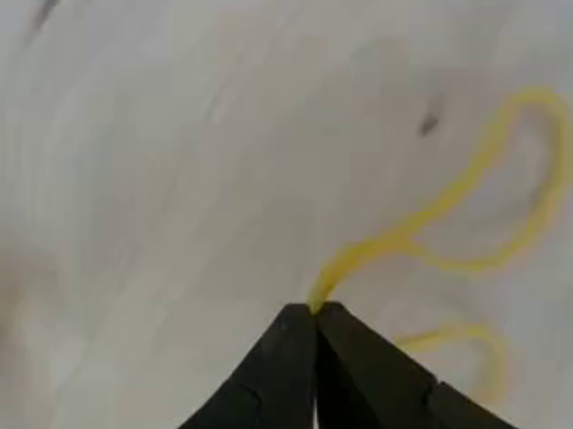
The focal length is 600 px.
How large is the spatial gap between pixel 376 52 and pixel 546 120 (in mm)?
40

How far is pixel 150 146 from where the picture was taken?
0.14 meters

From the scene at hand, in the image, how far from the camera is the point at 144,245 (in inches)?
5.53

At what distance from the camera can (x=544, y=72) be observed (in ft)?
0.44

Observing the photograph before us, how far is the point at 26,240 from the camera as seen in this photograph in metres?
0.14

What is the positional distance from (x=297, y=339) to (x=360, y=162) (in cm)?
6.0

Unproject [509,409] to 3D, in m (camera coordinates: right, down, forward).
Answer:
(0.054, 0.048, 0.150)

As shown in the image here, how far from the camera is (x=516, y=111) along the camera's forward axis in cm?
13.6

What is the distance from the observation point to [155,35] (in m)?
0.13

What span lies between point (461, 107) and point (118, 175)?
7.9 centimetres

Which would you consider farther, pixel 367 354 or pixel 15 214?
pixel 15 214

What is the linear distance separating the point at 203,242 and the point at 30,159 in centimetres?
4.5

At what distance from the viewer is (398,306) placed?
144mm

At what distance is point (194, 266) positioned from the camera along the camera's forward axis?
0.464 feet

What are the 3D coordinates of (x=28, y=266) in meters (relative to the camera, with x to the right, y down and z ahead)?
(-0.063, 0.013, 0.141)

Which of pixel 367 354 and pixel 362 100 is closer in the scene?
pixel 367 354

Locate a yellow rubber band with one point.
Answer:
[500,190]
